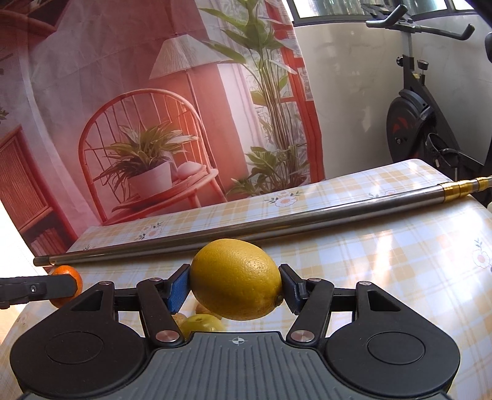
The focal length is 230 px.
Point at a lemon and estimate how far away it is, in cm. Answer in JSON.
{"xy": [236, 281], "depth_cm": 10.9}
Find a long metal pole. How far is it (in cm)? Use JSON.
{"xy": [320, 218], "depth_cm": 31.5}
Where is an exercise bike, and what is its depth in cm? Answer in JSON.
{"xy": [419, 131], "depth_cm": 77.5}
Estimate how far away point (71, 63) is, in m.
0.459
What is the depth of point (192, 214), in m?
0.511
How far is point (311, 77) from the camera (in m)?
1.165
